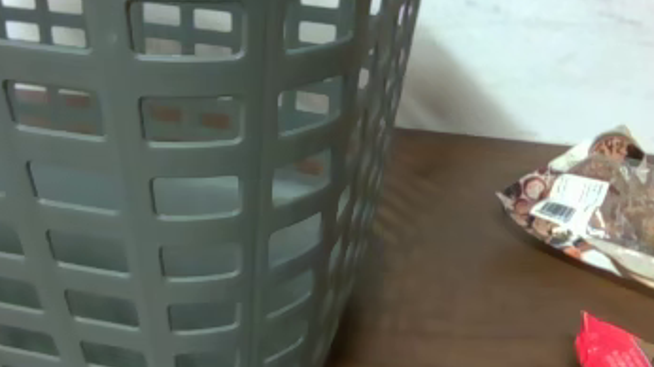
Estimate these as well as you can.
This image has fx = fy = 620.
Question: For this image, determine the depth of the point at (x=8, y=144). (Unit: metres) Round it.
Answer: 0.16 m

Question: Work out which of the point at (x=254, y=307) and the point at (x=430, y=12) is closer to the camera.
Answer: the point at (x=254, y=307)

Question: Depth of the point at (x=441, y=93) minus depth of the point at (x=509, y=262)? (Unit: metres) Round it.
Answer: 0.18 m

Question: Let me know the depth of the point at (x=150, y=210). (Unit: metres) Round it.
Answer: 0.17 m

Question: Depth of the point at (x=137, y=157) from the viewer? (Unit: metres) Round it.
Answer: 0.16 m

